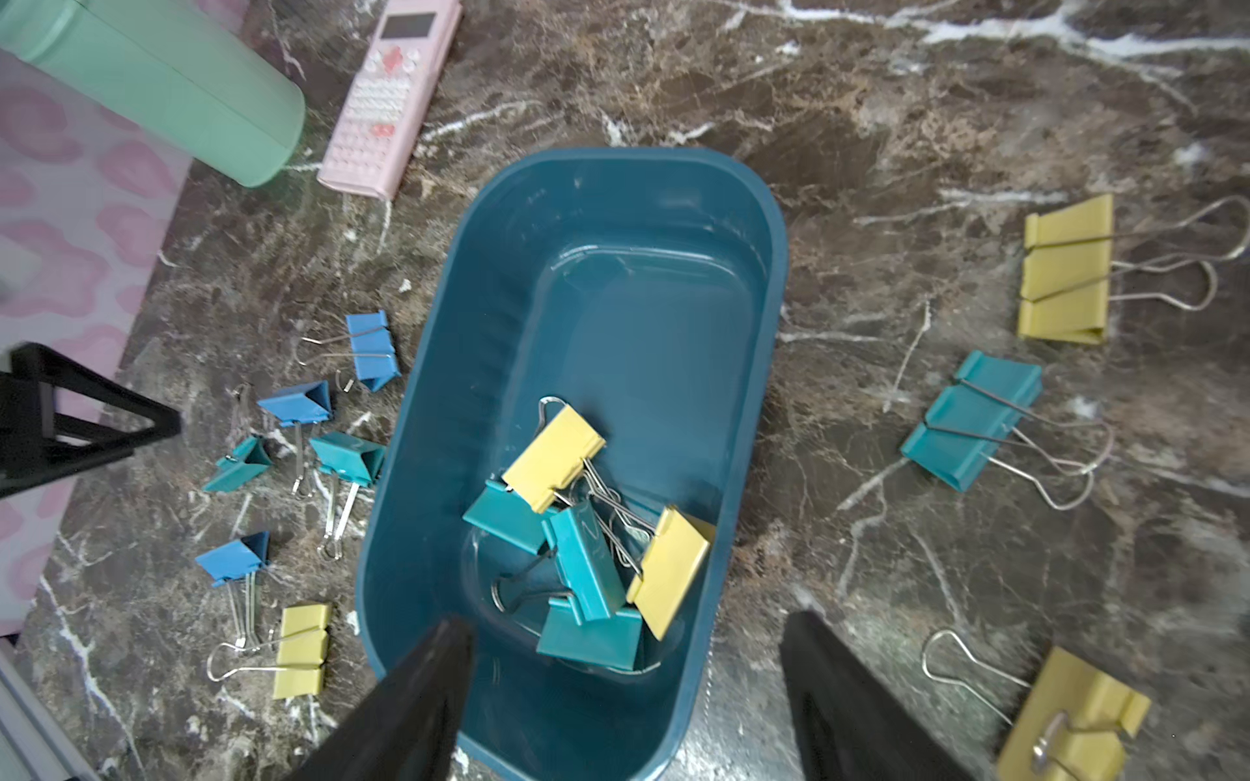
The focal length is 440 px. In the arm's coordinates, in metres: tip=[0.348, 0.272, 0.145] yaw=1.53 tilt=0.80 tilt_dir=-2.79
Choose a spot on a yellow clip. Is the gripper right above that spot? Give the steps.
Yellow clip: at (674, 557)
Going straight down, the gripper lands at: (689, 594)
Offset right in the image ≈ -0.016 m
Offset up in the image ≈ 0.007 m
Image right, in the arm's axes = (cos(yaw), sin(yaw)) = (cos(1.53), sin(1.53)) = (0.041, 0.999)
Image up, in the arm's axes = (-sin(yaw), cos(yaw)) = (-0.999, 0.041)
Move = offset right * image right + offset up * image up = -0.016 * (0.041, 0.999) + 0.007 * (-0.999, 0.041) = (-0.008, -0.016) m
New position = tip + move = (0.348, 0.272) + (-0.008, -0.016) = (0.340, 0.256) m
Distance to move = sqrt((-0.008)^2 + (-0.016)^2) = 0.018 m
Lined up (within 0.02 m)? 0.018 < 0.02, so yes
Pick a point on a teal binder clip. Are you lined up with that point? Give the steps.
Teal binder clip: at (245, 462)
Going straight down, the gripper lands at: (689, 594)
Offset right in the image ≈ -0.362 m
Offset up in the image ≈ 0.059 m
Image right, in the arm's axes = (cos(yaw), sin(yaw)) = (cos(1.53), sin(1.53)) = (0.041, 0.999)
Image up, in the arm's axes = (-sin(yaw), cos(yaw)) = (-0.999, 0.041)
Move = offset right * image right + offset up * image up = -0.362 * (0.041, 0.999) + 0.059 * (-0.999, 0.041) = (-0.074, -0.359) m
New position = tip + move = (0.348, 0.272) + (-0.074, -0.359) = (0.274, -0.087) m
Distance to move = sqrt((-0.074)^2 + (-0.359)^2) = 0.367 m
Lined up (within 0.02 m)? 0.367 >= 0.02, so no
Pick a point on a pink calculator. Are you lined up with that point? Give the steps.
Pink calculator: at (392, 85)
Going straight down, the gripper lands at: (689, 594)
Offset right in the image ≈ -0.235 m
Offset up in the image ≈ 0.331 m
Image right, in the arm's axes = (cos(yaw), sin(yaw)) = (cos(1.53), sin(1.53)) = (0.041, 0.999)
Image up, in the arm's axes = (-sin(yaw), cos(yaw)) = (-0.999, 0.041)
Move = offset right * image right + offset up * image up = -0.235 * (0.041, 0.999) + 0.331 * (-0.999, 0.041) = (-0.340, -0.221) m
New position = tip + move = (0.348, 0.272) + (-0.340, -0.221) = (0.008, 0.051) m
Distance to move = sqrt((-0.340)^2 + (-0.221)^2) = 0.406 m
Lined up (within 0.02 m)? 0.406 >= 0.02, so no
